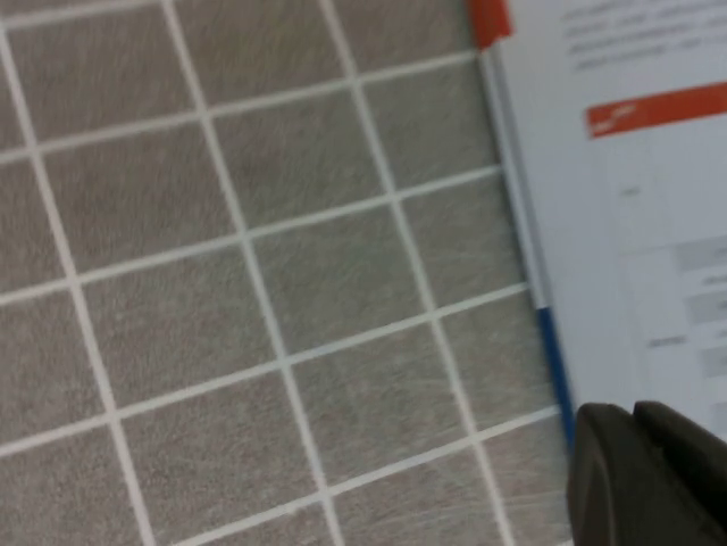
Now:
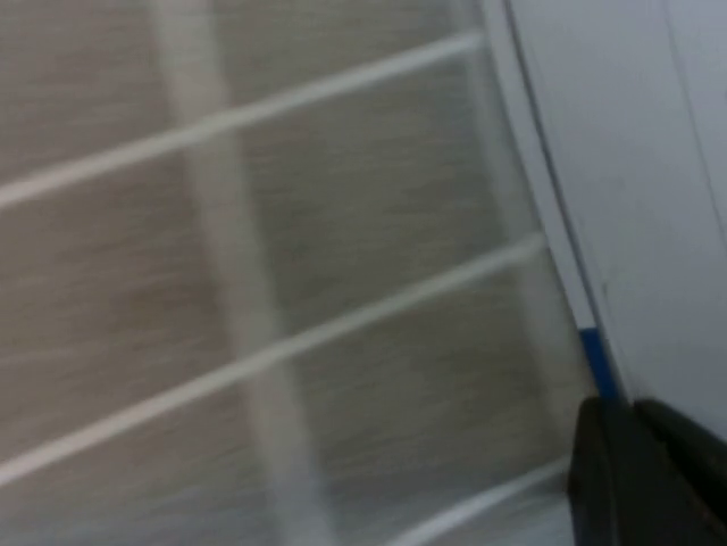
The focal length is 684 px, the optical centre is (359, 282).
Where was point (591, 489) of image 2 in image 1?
on the gripper
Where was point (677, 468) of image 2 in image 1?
on the gripper
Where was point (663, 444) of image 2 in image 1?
on the gripper
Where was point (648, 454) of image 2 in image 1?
on the gripper
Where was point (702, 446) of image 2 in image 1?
on the gripper
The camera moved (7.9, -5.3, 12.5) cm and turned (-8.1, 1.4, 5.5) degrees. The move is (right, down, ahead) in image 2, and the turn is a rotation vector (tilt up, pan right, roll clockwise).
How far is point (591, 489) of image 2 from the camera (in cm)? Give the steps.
In image 1: it moves with the camera, so can't triangulate
Depth ≈ 10.2 cm
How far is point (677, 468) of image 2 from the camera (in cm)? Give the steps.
In image 1: it moves with the camera, so can't triangulate
Depth ≈ 9.3 cm
